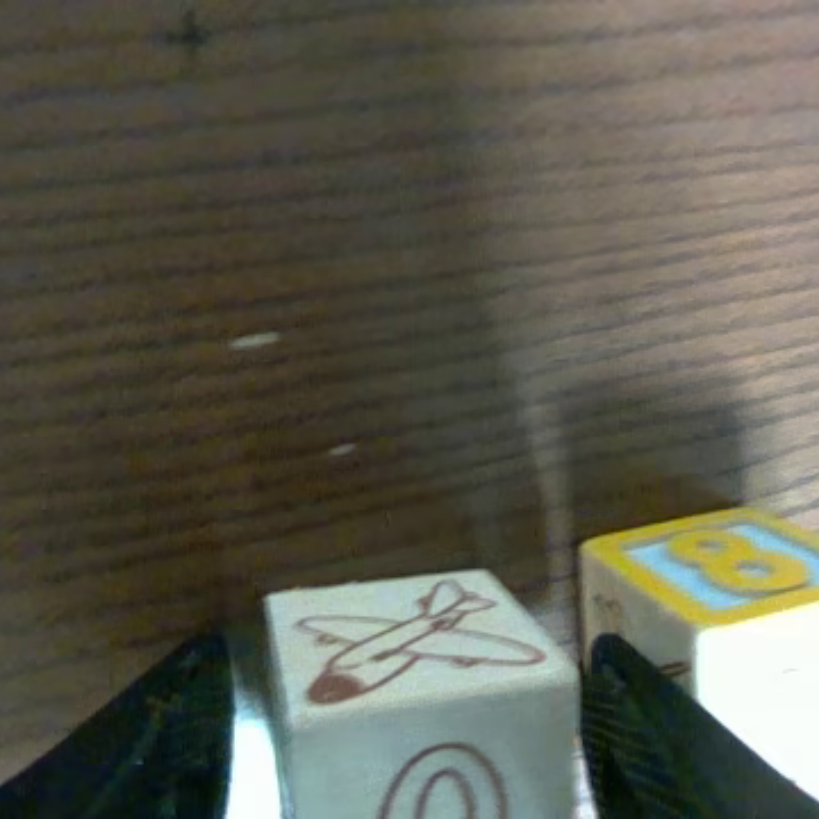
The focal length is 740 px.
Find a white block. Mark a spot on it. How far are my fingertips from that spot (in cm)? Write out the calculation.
Where the fingertips would meet: pixel (398, 672), depth ≈ 9.5 cm
White block: pixel (424, 674), depth ≈ 7.4 cm
Ahead = object depth − fingertip depth = 7.4 − 9.5 = -2.1 cm
Right of the fingertips ≈ 0.3 cm
Down from the fingertips ≈ -0.7 cm
Straight-line distance = √(ahead² + right² + down²) = √((-2.1)² + 0.3² + (-0.7)²) = 2.2 cm
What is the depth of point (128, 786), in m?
0.063
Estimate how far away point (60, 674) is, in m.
0.092
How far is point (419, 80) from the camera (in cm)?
9.2
